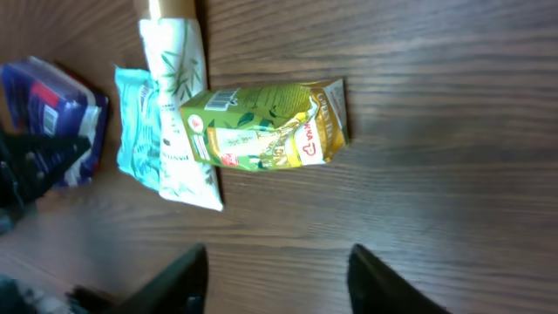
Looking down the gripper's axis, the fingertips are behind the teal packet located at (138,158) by 8 in.
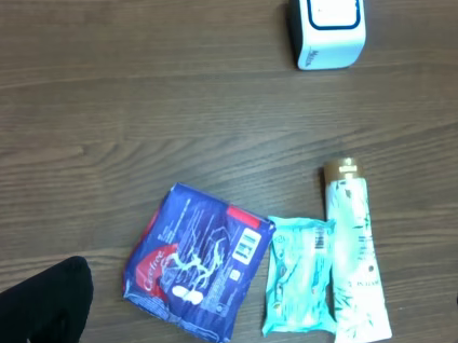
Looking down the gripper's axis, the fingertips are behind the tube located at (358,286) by 8 in.
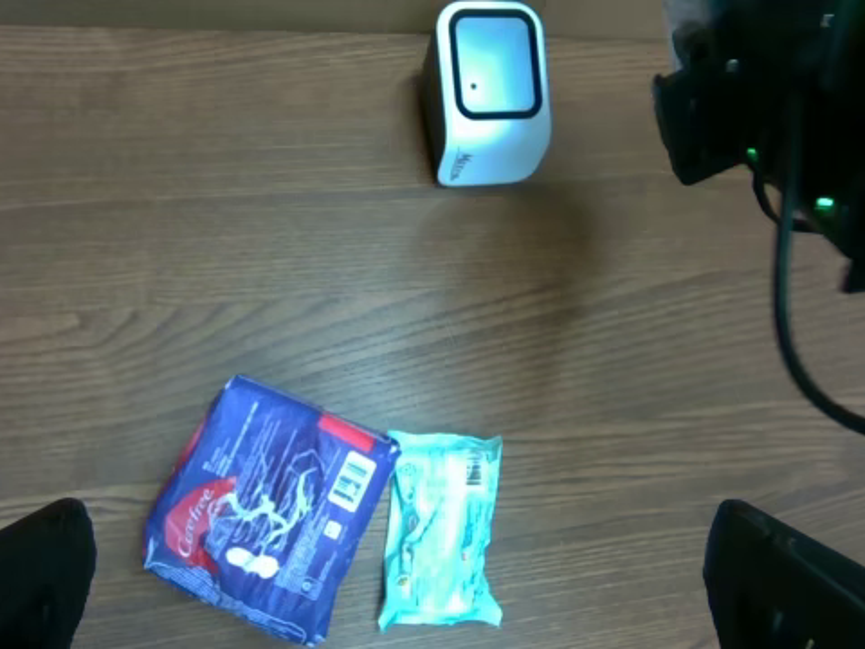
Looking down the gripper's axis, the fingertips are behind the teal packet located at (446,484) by 9 in.
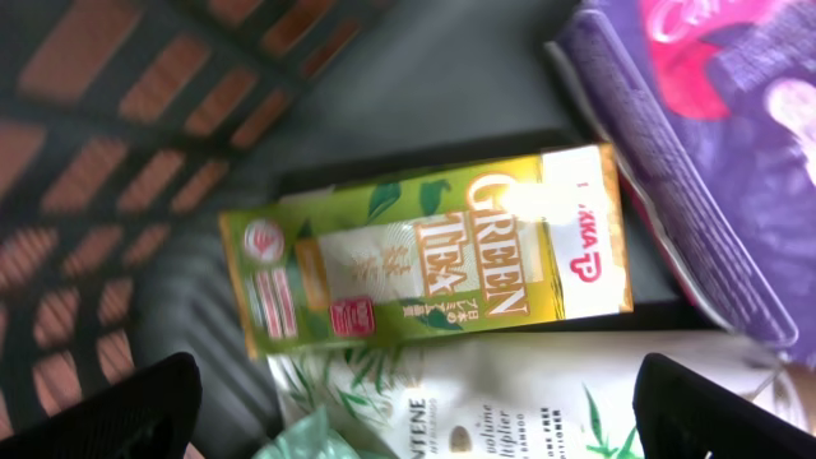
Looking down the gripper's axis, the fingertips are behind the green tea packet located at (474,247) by 2 in.
